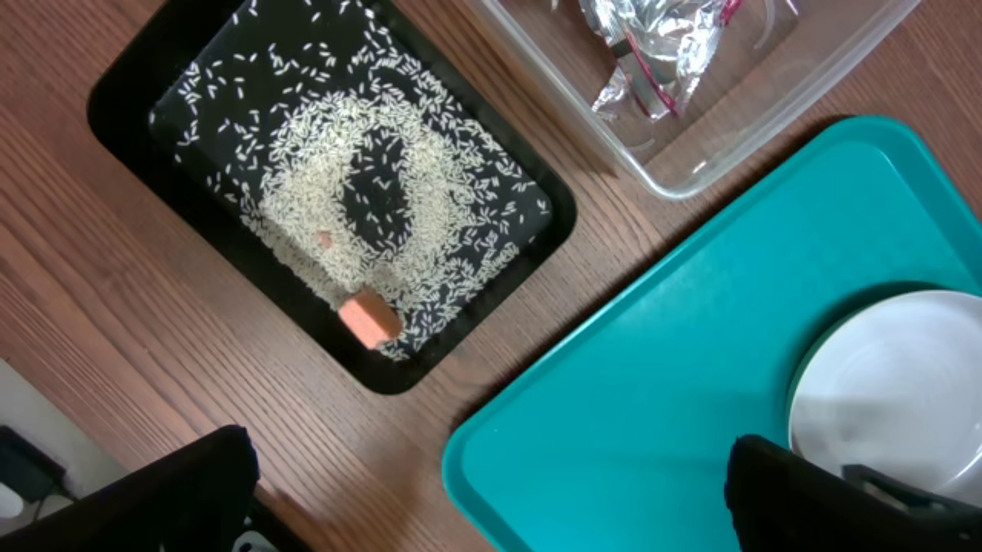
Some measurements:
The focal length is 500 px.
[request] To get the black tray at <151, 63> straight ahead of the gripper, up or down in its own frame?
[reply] Up
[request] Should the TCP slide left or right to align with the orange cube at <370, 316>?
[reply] Left
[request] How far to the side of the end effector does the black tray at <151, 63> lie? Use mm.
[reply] Left: 215 mm
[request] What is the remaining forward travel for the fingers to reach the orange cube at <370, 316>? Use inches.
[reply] About 8.2 in
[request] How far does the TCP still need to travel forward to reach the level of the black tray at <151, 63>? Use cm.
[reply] About 26.6 cm
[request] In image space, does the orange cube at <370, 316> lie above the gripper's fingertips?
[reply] Yes
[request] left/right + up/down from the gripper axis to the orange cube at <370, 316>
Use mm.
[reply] Left: 79 mm, then down: 93 mm
